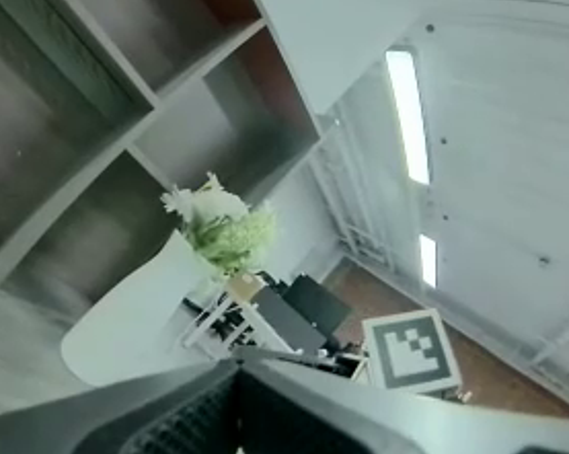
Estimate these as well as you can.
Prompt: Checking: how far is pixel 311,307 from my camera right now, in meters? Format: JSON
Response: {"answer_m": 2.649}

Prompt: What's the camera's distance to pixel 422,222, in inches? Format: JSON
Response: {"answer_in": 144.1}

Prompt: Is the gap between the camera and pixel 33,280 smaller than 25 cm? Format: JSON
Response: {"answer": false}

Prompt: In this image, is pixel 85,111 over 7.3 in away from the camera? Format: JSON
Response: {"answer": true}

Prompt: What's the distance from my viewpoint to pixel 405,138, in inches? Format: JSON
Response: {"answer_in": 84.0}

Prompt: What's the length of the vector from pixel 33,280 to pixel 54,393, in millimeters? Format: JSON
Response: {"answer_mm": 223}

